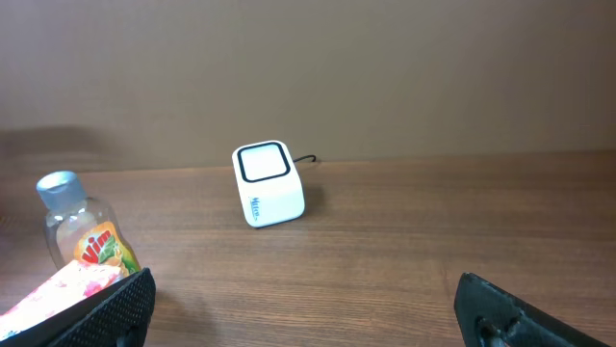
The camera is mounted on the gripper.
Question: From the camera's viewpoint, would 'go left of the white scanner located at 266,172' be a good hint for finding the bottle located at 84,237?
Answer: yes

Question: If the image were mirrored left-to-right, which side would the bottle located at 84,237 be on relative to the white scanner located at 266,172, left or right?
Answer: right

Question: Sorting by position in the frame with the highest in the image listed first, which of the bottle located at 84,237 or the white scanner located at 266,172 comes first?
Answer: the white scanner

